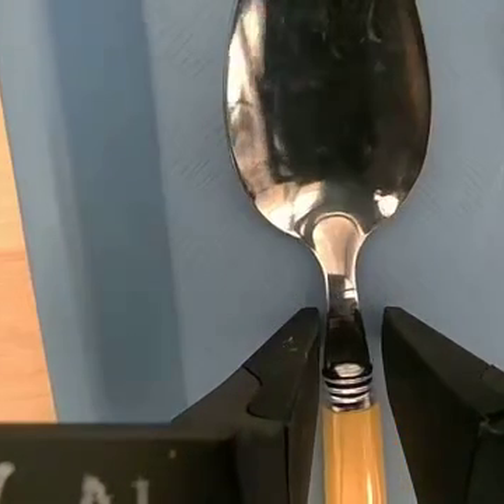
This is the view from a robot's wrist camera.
Question: To retreat from the spoon @ (331,154), should a gripper at the image's centre head left or right in the picture?
Answer: left

Question: Suppose a robot must pull the spoon @ (331,154), not push it, so it ends up further off-centre in the image. Which side of the spoon @ (331,154) should the gripper hold, left or right?
Answer: right

